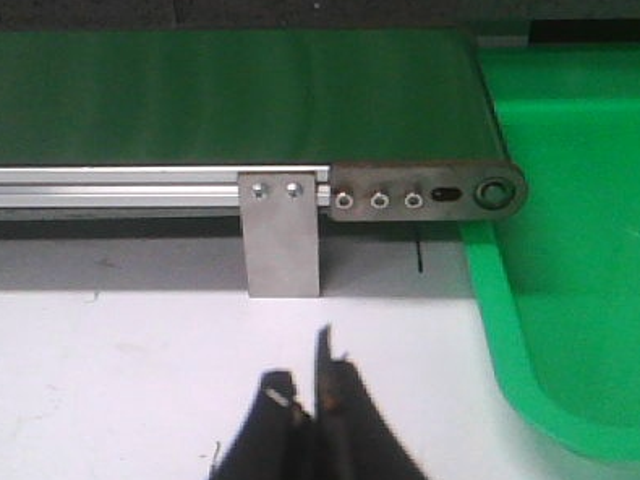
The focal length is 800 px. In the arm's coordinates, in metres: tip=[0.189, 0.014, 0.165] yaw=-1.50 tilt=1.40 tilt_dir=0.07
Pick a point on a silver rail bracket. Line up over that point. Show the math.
Silver rail bracket: at (277, 200)
Going straight down, the gripper lands: below the image
Offset right in the image ≈ -0.015 m
Offset up in the image ≈ 0.209 m
Image right, in the arm's axes = (cos(yaw), sin(yaw)) = (cos(-1.50), sin(-1.50)) = (0.071, -0.997)
Image up, in the arm's axes = (-sin(yaw), cos(yaw)) = (0.997, 0.071)
Move = offset right × image right + offset up × image up = -0.015 × (0.071, -0.997) + 0.209 × (0.997, 0.071) = (0.207, 0.030) m
Target = tip + move = (0.189, 0.014) + (0.207, 0.030) = (0.396, 0.044) m
Length of the move = √(0.207² + 0.030²) = 0.209 m
Lined up already (within 0.02 m)? 0.209 ≥ 0.02, so no
